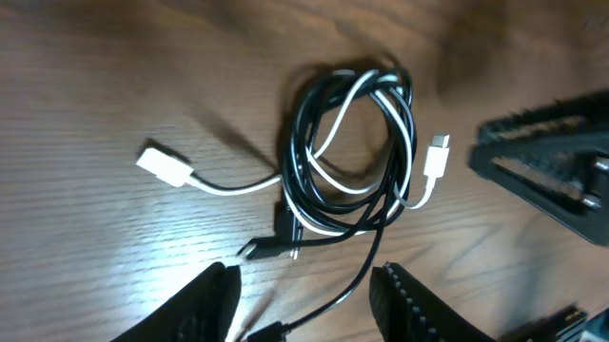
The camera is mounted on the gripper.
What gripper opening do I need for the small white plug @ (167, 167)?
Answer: 14 mm.
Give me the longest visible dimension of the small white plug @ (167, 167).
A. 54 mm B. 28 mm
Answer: B.
